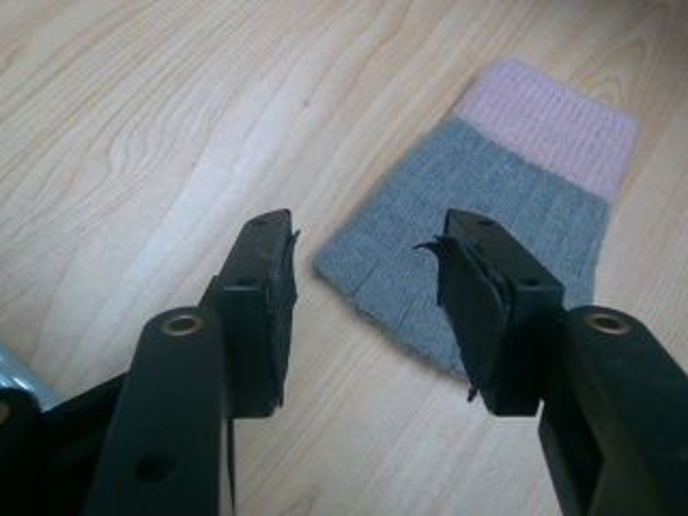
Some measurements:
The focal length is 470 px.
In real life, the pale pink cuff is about 8cm long.
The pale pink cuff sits 22cm from the camera.
